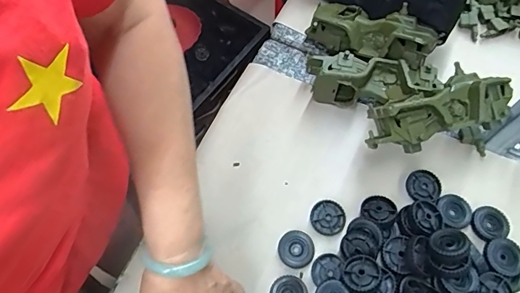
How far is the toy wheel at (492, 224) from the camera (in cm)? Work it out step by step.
Endpoints: (470, 224), (509, 224)
Real size ≈ 4.9 cm
Size in pixels = 509 - 470 = 39 px
Focal length ≈ 420 px
Distance from the camera = focal length * real size / size in pixels = 420 * 4.9 / 39 = 52.8 cm
